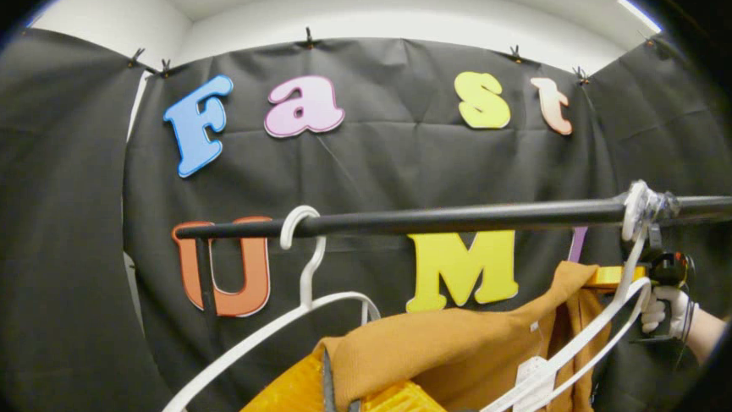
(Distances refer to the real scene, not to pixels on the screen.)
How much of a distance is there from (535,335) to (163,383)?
0.927 m

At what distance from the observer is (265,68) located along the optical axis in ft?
2.175

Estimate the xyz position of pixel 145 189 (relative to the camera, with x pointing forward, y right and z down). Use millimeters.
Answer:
(577, -607, -70)

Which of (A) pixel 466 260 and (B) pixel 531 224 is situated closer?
(B) pixel 531 224

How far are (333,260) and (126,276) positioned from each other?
0.583 m

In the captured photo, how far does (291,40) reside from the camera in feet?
2.284

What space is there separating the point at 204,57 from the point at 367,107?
60.1cm

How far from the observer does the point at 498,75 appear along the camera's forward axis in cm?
72.9

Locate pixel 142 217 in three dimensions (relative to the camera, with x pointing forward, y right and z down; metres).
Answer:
(0.568, -0.611, 0.018)

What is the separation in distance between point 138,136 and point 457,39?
1128mm

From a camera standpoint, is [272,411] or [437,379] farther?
[437,379]

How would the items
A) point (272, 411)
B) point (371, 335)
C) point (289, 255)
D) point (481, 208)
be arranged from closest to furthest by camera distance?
1. point (272, 411)
2. point (371, 335)
3. point (481, 208)
4. point (289, 255)

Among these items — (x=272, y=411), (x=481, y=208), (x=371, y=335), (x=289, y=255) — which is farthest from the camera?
(x=289, y=255)

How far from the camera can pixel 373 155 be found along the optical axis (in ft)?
2.159

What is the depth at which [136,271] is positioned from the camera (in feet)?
1.818

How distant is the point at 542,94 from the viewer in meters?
0.715

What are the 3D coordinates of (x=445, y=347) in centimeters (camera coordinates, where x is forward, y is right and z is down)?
(11.3, 4.0, 7.7)

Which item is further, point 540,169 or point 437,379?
point 540,169

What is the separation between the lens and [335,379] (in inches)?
3.58

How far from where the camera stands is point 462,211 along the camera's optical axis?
150 mm

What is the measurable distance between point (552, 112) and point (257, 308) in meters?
1.101

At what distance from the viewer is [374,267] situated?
0.618 metres

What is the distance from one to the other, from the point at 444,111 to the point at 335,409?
764 millimetres
